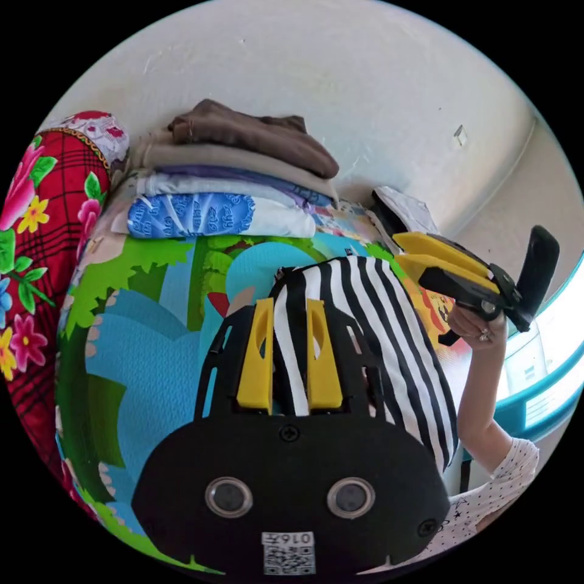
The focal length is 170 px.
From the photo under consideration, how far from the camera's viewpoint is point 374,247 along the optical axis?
0.570 metres

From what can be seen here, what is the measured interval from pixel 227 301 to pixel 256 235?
0.609 ft

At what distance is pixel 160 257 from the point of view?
9.86 inches

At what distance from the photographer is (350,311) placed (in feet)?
1.080

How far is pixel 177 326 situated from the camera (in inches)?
8.14

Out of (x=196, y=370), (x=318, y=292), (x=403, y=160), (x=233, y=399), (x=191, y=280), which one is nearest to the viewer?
(x=233, y=399)

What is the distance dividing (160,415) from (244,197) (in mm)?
377

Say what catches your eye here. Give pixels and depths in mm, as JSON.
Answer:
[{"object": "play mat", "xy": [146, 340], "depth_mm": 175}, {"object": "striped shirt", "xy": [371, 340], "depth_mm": 305}]

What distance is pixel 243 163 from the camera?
0.774ft

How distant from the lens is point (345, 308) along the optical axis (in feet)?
1.080

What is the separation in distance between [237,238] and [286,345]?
250 mm

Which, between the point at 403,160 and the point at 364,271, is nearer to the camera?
the point at 364,271

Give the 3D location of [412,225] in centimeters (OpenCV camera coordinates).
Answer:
(44.9, -27.4, 52.9)

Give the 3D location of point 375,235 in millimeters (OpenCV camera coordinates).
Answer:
(339, -260, 643)

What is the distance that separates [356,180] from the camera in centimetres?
66.5

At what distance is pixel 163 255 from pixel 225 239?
13.1 centimetres

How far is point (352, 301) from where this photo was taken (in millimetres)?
350
